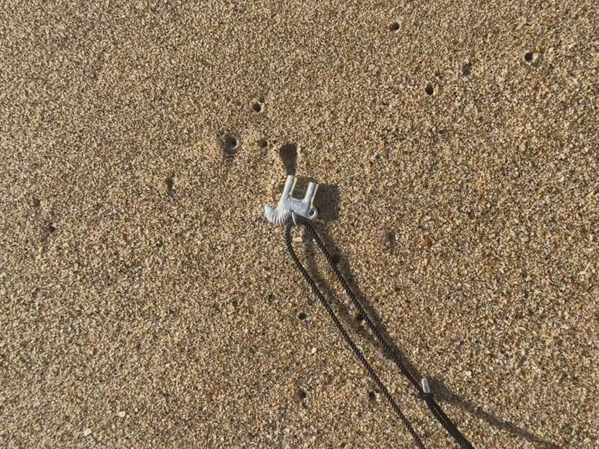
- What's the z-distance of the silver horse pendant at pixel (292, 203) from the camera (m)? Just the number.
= 0.195
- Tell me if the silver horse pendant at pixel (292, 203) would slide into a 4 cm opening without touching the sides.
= yep
